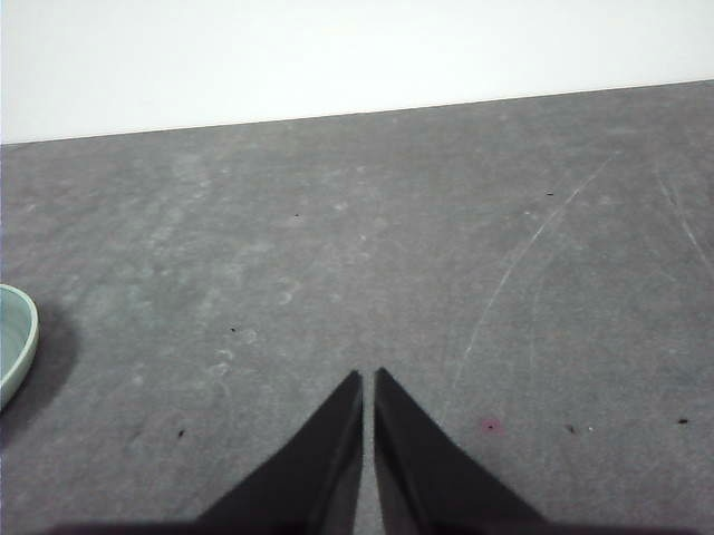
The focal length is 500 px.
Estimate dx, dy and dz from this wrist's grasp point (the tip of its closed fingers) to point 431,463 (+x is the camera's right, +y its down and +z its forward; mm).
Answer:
(9, 2, -43)

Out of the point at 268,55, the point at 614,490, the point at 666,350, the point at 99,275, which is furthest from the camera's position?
the point at 268,55

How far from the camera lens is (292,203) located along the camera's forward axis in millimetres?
482

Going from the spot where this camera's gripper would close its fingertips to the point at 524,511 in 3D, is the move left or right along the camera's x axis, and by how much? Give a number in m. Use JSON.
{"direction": "right", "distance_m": 0.021}

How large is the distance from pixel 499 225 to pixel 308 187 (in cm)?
19.9

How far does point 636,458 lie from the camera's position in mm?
227

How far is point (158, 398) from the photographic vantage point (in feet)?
0.93

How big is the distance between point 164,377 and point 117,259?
0.17m

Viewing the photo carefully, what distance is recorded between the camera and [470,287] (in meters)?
0.34

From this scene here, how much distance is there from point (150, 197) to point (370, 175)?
0.23 m

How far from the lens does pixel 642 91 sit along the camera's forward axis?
655 millimetres

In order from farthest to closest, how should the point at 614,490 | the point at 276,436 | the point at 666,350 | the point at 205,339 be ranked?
the point at 205,339, the point at 666,350, the point at 276,436, the point at 614,490

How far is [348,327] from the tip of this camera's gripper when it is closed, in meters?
0.20

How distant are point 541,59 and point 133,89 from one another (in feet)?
1.76

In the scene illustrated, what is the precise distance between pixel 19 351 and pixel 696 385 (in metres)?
0.39

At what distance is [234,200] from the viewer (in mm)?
499

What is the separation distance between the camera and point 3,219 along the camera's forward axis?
1.687 feet

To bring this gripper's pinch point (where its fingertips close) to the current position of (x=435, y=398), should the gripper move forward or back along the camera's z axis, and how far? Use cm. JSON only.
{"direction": "forward", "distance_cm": 14.3}

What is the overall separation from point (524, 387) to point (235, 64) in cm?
56.9

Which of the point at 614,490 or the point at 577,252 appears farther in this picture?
the point at 577,252

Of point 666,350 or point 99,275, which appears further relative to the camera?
point 99,275

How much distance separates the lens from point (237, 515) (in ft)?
0.22

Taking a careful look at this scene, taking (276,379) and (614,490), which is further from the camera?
(276,379)

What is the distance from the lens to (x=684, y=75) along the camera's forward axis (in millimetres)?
658

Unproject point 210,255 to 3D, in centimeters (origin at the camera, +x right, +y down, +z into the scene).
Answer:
(-12.8, -0.8, 41.3)

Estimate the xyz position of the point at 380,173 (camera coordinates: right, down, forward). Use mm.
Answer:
(16, -96, 520)

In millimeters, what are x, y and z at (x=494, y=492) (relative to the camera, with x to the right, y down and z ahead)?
(18, 33, 73)
